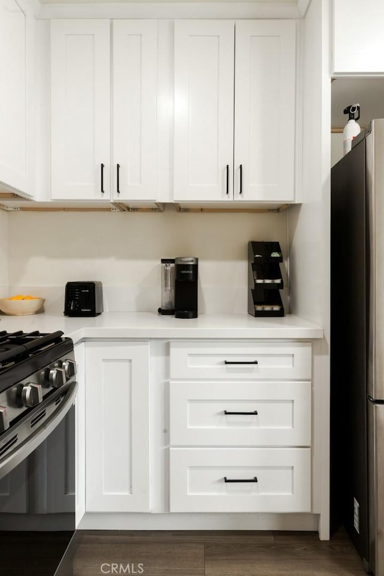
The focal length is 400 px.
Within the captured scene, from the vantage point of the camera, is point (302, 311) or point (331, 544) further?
point (302, 311)

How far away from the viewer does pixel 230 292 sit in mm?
2312

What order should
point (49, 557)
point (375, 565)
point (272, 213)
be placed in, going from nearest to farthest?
point (49, 557) < point (375, 565) < point (272, 213)

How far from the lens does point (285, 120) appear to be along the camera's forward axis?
196cm

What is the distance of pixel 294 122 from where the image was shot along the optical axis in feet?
6.46

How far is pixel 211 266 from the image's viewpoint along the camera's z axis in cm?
232

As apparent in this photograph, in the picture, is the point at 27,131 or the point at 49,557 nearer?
the point at 49,557

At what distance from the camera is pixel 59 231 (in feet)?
7.61

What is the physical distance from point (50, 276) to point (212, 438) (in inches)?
52.0

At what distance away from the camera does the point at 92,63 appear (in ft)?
6.39

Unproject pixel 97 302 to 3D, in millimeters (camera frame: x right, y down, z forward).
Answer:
(-511, 79, 2137)

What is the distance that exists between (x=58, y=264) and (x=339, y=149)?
1739 mm

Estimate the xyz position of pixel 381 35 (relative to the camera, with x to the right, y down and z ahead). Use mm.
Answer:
(808, -1076, 1682)

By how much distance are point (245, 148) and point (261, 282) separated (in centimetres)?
68

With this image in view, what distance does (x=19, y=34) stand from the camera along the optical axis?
1.75 metres

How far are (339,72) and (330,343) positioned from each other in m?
1.19

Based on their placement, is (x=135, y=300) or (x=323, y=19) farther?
(x=135, y=300)

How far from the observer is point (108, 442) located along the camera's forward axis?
1688 mm

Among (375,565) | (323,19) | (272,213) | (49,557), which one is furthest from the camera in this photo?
(272,213)

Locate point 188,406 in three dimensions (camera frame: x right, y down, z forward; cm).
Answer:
(-1, 51, 170)

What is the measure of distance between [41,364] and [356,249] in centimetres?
123

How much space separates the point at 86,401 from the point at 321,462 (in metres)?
1.04

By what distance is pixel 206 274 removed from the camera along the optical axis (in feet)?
7.63
